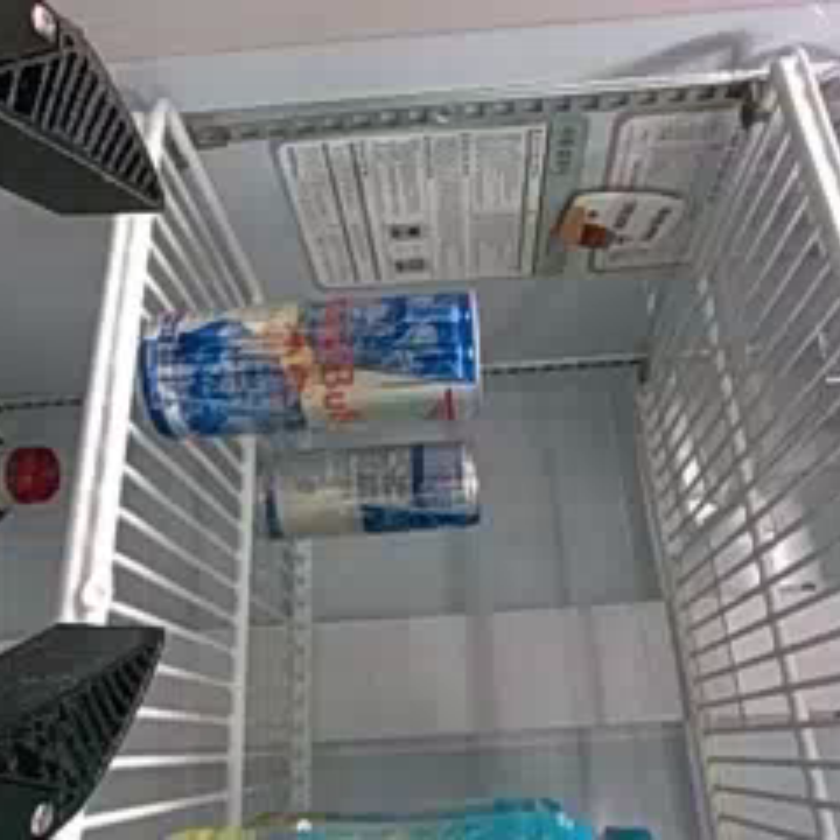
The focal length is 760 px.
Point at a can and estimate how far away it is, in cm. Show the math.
Location: (337, 362)
Edge pixels: (140, 376), (476, 355)
Apparent size = sqrt((476 - 140)^2 + (376 - 355)^2) = 337 px
Actual size ≈ 12.9 cm
Depth = focal length * actual size / apparent size = 760 * 12.9 / 337 = 29.1 cm
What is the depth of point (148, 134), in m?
0.322
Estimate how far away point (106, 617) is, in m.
0.246
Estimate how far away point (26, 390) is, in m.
0.613
